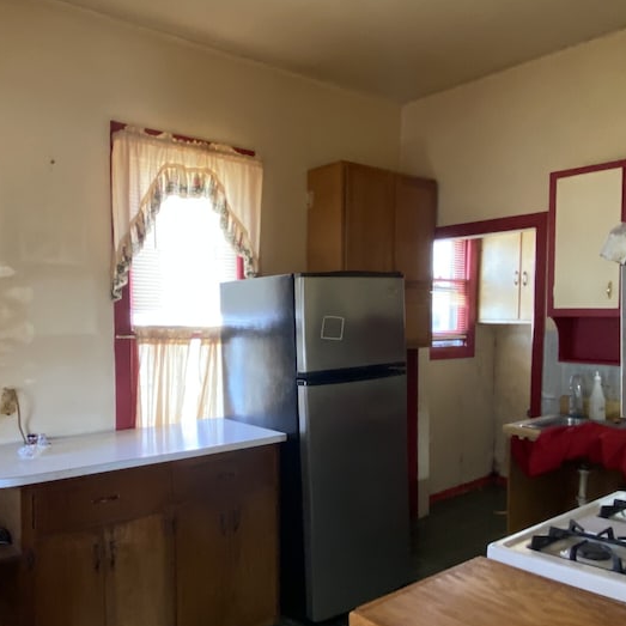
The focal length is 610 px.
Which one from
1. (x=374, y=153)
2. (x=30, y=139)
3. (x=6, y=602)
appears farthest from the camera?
(x=374, y=153)

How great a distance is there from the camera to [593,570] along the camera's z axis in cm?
120

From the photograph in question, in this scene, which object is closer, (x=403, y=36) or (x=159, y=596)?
(x=159, y=596)

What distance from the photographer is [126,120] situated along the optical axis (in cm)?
285

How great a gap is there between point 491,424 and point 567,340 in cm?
184

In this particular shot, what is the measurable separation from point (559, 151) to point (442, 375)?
1846 millimetres

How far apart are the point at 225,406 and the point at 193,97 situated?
5.16ft

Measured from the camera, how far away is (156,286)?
9.68 feet

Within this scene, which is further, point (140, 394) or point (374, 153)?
point (374, 153)

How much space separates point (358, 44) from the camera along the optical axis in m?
3.16

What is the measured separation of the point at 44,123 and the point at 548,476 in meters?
3.03

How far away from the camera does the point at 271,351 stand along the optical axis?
279cm

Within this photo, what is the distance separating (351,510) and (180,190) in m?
1.72

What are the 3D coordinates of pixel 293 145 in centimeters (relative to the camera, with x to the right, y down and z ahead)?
(-11, -96, 352)

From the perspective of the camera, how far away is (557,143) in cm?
335

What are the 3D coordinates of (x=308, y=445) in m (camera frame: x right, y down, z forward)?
(-0.02, 0.59, 2.65)

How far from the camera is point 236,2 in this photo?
107 inches

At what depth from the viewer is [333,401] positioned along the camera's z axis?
8.90ft

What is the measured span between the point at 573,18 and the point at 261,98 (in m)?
1.58

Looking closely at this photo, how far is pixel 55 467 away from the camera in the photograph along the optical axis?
6.91ft

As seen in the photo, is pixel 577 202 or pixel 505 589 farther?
pixel 577 202

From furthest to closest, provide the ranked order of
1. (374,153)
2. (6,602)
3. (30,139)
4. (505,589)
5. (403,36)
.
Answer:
(374,153) → (403,36) → (30,139) → (6,602) → (505,589)

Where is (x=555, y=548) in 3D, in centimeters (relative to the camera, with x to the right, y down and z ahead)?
(53, 52, 133)
